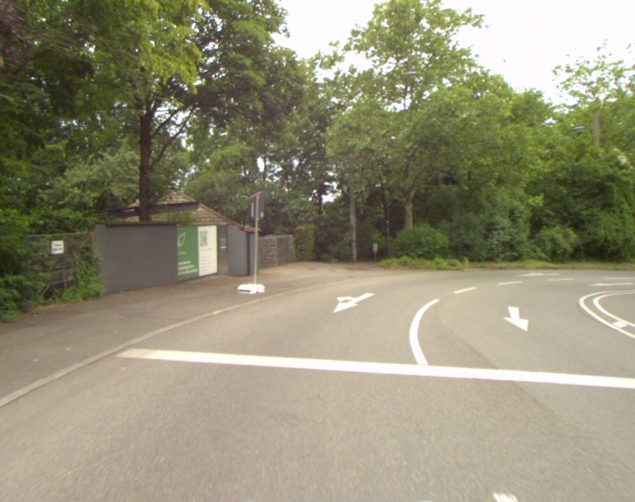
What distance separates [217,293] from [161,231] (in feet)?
8.85

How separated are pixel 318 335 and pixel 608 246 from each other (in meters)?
36.3

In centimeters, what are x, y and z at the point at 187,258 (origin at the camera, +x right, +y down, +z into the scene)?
(-468, 27, 1795)

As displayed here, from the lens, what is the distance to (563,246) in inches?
1494

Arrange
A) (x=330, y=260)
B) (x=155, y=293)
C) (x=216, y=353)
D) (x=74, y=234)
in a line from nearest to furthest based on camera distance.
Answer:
(x=216, y=353), (x=74, y=234), (x=155, y=293), (x=330, y=260)

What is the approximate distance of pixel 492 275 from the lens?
3055 centimetres

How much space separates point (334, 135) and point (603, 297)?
569 inches

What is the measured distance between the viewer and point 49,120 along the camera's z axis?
17.3 meters

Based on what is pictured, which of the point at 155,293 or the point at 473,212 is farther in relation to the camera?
the point at 473,212

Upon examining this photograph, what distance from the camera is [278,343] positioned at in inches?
352

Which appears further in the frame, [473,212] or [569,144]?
[569,144]

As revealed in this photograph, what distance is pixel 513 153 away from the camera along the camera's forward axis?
30340mm

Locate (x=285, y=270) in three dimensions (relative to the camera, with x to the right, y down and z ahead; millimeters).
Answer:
(-1957, 1066, 28471)

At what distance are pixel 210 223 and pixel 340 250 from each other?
12.1m

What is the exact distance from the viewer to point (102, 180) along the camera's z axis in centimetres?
2464

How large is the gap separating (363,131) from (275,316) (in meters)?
19.9

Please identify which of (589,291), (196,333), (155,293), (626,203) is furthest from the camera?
(626,203)

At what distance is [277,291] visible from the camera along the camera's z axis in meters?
17.3

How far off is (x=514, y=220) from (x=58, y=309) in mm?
31978

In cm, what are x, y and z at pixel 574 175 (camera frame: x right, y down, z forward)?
(1737, -524, 3866)

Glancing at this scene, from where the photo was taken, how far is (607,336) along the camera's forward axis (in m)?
12.1

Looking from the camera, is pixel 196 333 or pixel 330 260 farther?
pixel 330 260

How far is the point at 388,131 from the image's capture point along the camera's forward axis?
2868 centimetres
